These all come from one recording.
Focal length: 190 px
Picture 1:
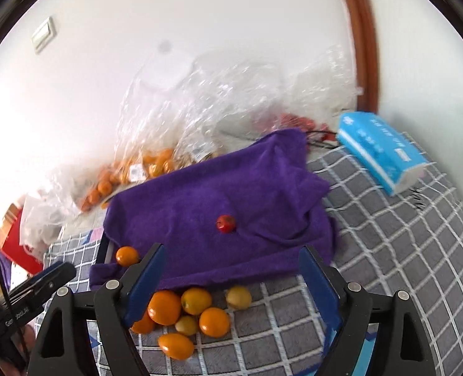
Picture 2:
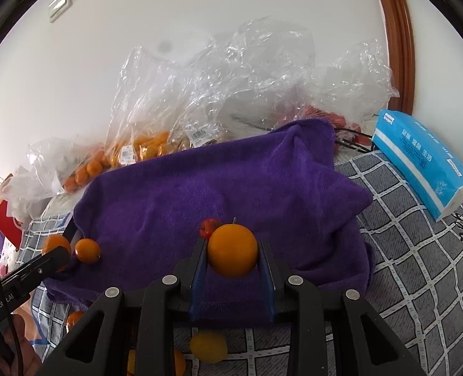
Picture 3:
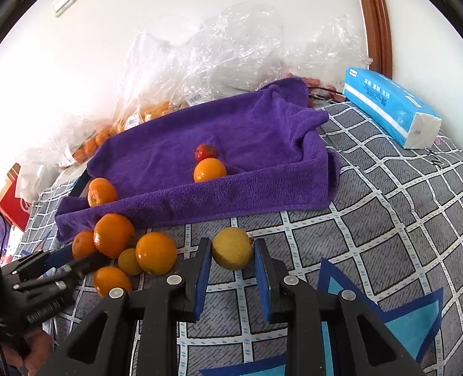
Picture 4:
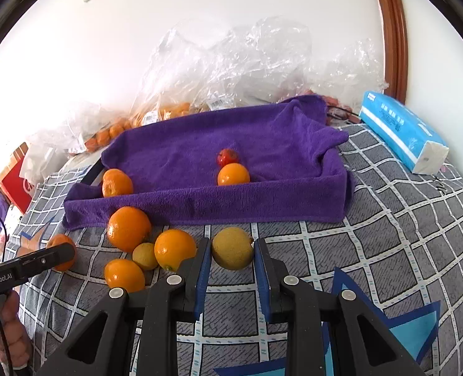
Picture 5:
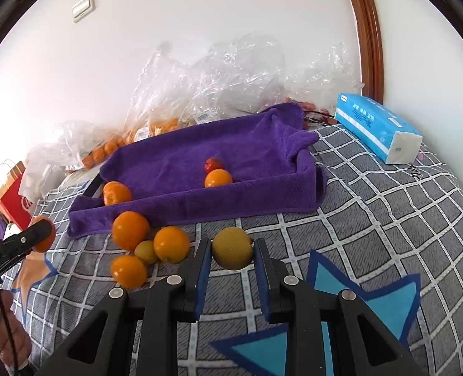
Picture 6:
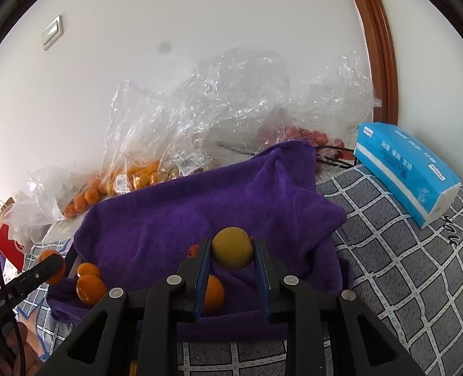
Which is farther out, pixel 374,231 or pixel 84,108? pixel 84,108
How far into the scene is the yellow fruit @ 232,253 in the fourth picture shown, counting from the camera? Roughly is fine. 11 centimetres
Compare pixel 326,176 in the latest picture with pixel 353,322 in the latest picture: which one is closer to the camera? pixel 353,322 in the latest picture
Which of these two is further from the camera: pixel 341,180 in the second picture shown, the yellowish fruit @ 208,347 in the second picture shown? pixel 341,180 in the second picture shown
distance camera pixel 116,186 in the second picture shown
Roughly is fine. 27 centimetres
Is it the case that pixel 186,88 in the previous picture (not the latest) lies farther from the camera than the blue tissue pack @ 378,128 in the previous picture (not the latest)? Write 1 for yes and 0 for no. 1
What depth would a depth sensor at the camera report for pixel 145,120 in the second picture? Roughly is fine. 32 centimetres
